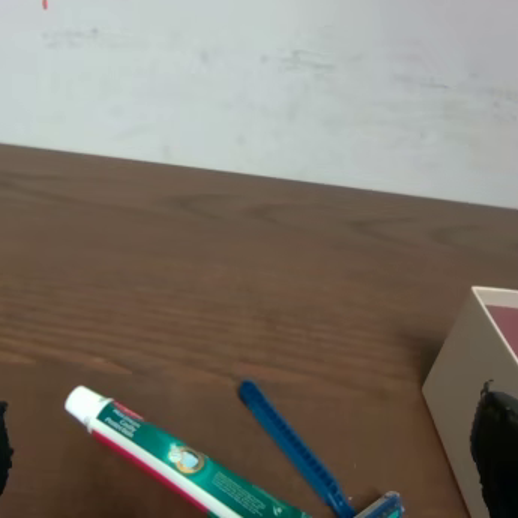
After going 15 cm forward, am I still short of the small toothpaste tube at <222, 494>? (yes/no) no
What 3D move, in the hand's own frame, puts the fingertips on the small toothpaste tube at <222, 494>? left 0.4 cm, down 14.5 cm, forward 9.4 cm
